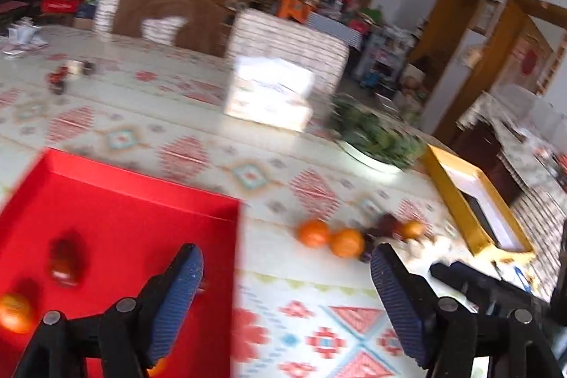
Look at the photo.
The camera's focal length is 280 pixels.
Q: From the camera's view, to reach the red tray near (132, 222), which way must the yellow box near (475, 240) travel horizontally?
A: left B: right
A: A: left
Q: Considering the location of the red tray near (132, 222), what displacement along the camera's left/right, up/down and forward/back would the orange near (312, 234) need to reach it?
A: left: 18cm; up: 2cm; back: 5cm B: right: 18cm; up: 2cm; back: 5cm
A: A: left: 18cm; up: 2cm; back: 5cm
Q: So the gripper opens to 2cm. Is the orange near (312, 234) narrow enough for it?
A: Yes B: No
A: B: No
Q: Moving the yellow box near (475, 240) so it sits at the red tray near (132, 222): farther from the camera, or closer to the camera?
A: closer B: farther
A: A: closer
